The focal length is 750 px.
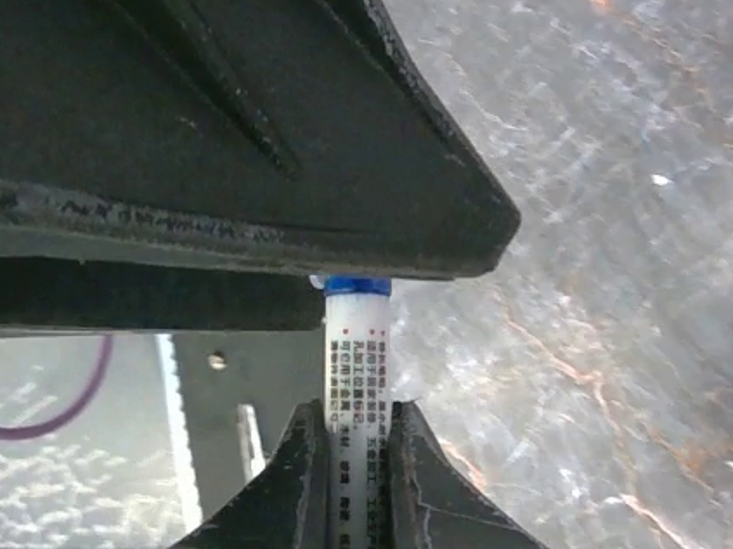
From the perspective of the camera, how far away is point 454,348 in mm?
331

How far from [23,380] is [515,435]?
0.384 metres

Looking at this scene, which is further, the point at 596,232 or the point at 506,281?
the point at 506,281

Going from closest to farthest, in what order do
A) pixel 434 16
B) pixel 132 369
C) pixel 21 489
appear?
pixel 434 16 < pixel 132 369 < pixel 21 489

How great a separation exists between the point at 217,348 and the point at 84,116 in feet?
1.136

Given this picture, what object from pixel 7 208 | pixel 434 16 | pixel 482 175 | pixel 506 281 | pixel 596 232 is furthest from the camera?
pixel 434 16

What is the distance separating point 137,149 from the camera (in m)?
0.081

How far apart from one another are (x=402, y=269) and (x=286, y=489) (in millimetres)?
32

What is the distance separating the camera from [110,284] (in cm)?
13.4

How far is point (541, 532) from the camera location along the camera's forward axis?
292 millimetres

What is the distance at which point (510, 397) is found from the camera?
311 mm

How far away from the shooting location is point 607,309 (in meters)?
0.293

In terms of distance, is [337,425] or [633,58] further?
[633,58]

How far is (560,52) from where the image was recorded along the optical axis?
32.7 centimetres

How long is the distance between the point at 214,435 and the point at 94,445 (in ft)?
0.364

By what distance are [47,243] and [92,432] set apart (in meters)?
0.437

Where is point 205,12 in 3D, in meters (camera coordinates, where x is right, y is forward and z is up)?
(-0.018, 0.088, 0.030)

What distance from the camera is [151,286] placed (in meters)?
0.138

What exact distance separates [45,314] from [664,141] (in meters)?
0.244

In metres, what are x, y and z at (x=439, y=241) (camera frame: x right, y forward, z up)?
(0.010, 0.100, 0.004)

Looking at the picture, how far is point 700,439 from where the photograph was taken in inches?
10.37

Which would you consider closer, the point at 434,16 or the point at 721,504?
the point at 721,504

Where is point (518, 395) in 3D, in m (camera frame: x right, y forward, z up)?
(0.064, 0.308, -0.051)
